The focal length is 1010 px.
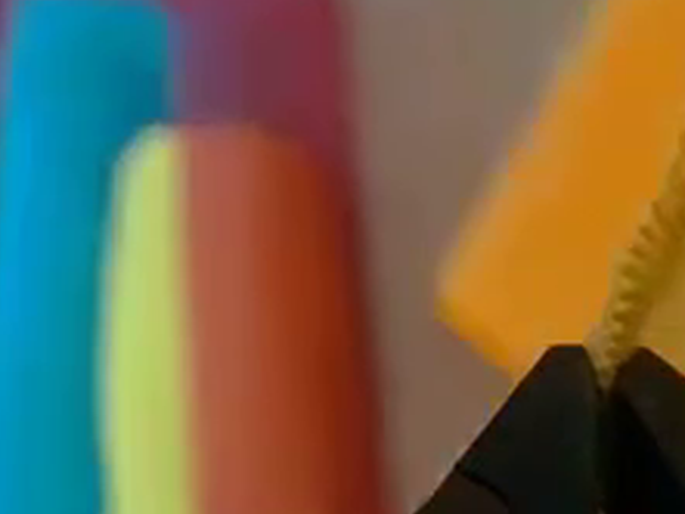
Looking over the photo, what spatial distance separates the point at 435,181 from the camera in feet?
0.874

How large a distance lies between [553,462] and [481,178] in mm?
187

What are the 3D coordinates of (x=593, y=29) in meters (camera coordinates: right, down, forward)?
(0.061, -0.056, 0.237)

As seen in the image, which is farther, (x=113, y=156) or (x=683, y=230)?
(x=113, y=156)

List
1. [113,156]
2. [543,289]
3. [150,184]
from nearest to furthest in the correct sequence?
[543,289], [150,184], [113,156]

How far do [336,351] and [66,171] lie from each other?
10.1 cm

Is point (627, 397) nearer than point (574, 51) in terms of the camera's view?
Yes

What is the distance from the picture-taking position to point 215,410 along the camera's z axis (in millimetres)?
226

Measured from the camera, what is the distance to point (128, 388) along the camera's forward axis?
0.257 meters

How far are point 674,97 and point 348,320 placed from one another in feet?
0.339

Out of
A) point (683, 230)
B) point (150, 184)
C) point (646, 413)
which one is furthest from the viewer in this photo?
point (150, 184)

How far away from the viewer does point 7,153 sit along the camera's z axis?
1.030 ft

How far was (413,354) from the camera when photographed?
0.263m

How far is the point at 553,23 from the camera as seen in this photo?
24.8cm

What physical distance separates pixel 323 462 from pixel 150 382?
0.149 ft

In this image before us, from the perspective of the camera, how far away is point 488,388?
9.71 inches

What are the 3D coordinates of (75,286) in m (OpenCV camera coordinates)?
(-0.073, 0.008, 0.298)

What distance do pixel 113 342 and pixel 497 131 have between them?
0.110 metres

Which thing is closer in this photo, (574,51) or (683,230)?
(683,230)

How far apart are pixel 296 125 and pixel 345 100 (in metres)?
0.026

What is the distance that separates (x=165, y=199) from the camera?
26.2cm

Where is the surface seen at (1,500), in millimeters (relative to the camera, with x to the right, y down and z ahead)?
(-91, 66, 295)

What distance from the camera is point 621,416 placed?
0.085 metres
